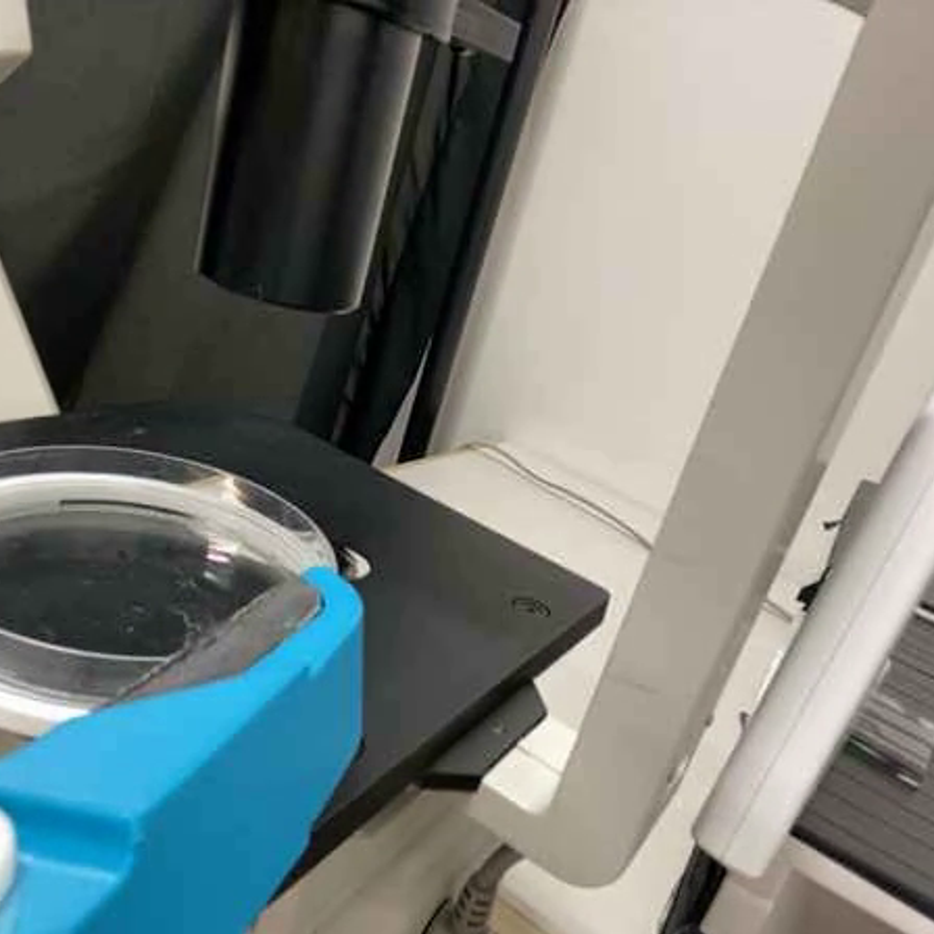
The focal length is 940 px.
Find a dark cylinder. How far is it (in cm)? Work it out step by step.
Pixel: (315, 74)
Opposite edges: (219, 120), (392, 158)
Span in the image = √((392 - 219)² + (158 - 120)²) = 177 px
Real span ≈ 4.2 cm
Distance from the camera = focal length · real span / span in the image = 940 · 4.2 / 177 = 22.3 cm
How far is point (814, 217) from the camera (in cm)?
16.8
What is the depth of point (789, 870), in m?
0.269
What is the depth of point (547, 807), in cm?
22.6
